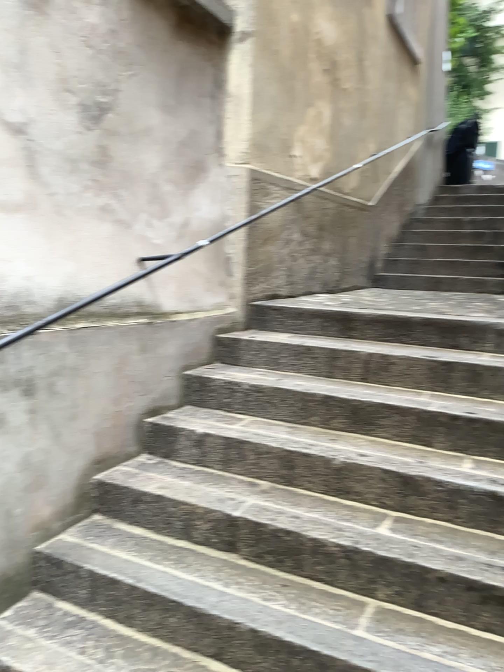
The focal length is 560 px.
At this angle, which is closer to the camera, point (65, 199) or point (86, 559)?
point (86, 559)

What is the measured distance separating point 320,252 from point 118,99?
2.20 m

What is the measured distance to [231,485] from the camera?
219 cm

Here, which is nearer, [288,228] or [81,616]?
[81,616]

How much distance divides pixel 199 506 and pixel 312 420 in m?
0.64

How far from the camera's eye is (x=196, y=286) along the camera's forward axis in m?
2.98

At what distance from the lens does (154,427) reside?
2.46 m

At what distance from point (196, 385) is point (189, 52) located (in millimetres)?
1757

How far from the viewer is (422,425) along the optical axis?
2248mm

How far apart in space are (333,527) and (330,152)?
3.35 m

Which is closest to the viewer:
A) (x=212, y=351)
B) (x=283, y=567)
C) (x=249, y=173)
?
(x=283, y=567)

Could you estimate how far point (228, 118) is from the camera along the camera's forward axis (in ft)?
10.1

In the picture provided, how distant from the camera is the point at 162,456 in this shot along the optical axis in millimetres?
2420

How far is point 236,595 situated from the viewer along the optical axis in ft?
5.68

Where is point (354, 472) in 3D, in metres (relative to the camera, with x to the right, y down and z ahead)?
(0.38, 0.53, 2.06)

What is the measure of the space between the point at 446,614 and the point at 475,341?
1407 mm

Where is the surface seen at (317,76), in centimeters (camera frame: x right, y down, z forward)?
(49, -185, 408)

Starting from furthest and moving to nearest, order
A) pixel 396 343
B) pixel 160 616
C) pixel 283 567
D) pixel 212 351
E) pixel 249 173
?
pixel 249 173, pixel 212 351, pixel 396 343, pixel 283 567, pixel 160 616

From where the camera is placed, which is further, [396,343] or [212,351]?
[212,351]

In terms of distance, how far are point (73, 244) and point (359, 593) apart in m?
1.66

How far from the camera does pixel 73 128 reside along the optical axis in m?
2.28

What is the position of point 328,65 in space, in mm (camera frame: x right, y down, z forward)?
(588, -2005, 4250)

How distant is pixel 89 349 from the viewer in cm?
225
